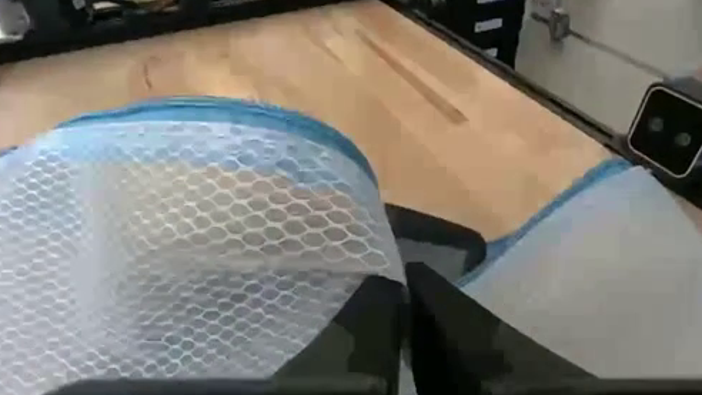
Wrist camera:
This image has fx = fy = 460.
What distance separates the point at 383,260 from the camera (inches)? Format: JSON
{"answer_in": 4.2}
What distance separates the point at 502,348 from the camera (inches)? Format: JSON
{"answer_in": 2.6}
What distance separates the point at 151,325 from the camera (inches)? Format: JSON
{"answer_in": 4.6}
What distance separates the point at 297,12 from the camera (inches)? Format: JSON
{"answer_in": 22.5}
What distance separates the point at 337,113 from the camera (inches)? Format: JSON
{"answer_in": 14.7}
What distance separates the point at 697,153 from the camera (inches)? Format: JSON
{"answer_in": 10.2}
